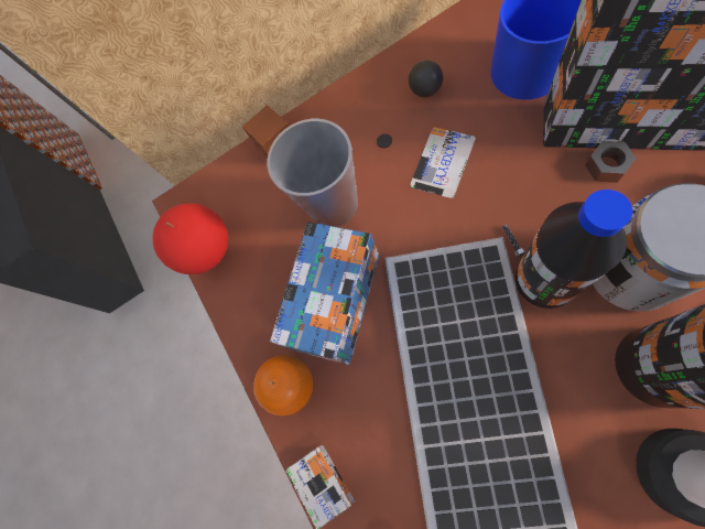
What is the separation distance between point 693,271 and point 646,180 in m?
0.185

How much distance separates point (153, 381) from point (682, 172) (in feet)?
5.153

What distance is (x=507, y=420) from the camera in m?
0.412

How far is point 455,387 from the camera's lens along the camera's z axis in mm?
429

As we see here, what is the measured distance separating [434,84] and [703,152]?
0.302 m

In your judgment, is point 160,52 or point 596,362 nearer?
point 596,362

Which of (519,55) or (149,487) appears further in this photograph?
(149,487)

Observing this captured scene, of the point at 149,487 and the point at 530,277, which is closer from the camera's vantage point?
the point at 530,277

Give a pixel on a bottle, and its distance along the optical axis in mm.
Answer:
[574,249], 325 mm

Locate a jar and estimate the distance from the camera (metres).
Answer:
(660, 250), 0.338 metres

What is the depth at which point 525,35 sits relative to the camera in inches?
21.26

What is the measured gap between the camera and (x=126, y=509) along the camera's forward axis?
1404mm

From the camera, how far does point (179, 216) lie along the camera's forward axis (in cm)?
47.9

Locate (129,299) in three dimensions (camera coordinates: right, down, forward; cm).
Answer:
(-83.3, 13.0, 162.3)

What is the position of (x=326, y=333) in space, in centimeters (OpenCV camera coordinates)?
(-2.5, 6.6, 41.6)

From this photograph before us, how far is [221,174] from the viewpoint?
0.577 m

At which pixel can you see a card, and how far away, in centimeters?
(443, 162), 52.3 centimeters

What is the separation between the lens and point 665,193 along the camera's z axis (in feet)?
1.148

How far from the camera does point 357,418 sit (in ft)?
1.486

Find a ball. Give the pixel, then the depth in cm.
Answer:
[425,78], 51.9 cm

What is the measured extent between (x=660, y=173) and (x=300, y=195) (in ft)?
1.281
